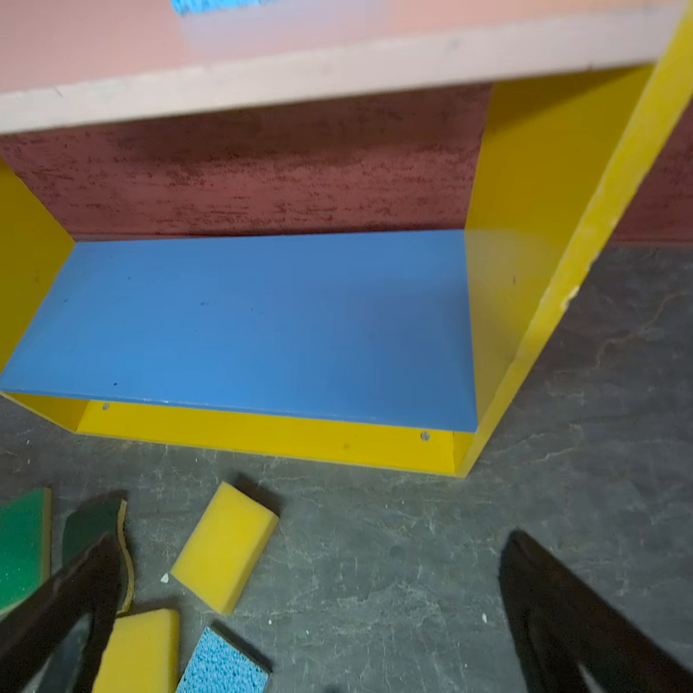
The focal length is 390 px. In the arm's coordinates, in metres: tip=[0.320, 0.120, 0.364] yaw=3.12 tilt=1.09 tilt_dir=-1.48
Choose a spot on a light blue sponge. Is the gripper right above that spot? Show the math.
Light blue sponge: at (220, 670)
Going straight down, the gripper lands at: (378, 618)
Gap right in the image ≈ -0.149 m
Gap up in the image ≈ -0.039 m
Image right, in the arm's axes = (cos(yaw), sin(yaw)) = (cos(3.12), sin(3.12)) = (-1.000, 0.022)
Image up, in the arm's axes = (-sin(yaw), cos(yaw)) = (-0.022, -1.000)
Move = gap right × image right + gap up × image up = -0.149 × (-1.000, 0.022) + (-0.039) × (-0.022, -1.000) = (0.150, 0.036) m
Target = tip + move = (0.320, 0.120) + (0.150, 0.036) = (0.470, 0.156) m
Length of the move = √(0.150² + 0.036²) = 0.154 m
Lined up (within 0.02 m)? 0.154 ≥ 0.02, so no
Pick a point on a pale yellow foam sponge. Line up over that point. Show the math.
Pale yellow foam sponge: at (220, 554)
Going straight down, the gripper lands at: (378, 618)
Gap right in the image ≈ -0.153 m
Gap up in the image ≈ 0.049 m
Image right, in the arm's axes = (cos(yaw), sin(yaw)) = (cos(3.12), sin(3.12)) = (-1.000, 0.022)
Image up, in the arm's axes = (-sin(yaw), cos(yaw)) = (-0.022, -1.000)
Move = gap right × image right + gap up × image up = -0.153 × (-1.000, 0.022) + 0.049 × (-0.022, -1.000) = (0.152, -0.052) m
Target = tip + move = (0.320, 0.120) + (0.152, -0.052) = (0.472, 0.068) m
Length of the move = √(0.152² + (-0.052)²) = 0.161 m
Lined up before the move (within 0.02 m)? 0.161 ≥ 0.02, so no
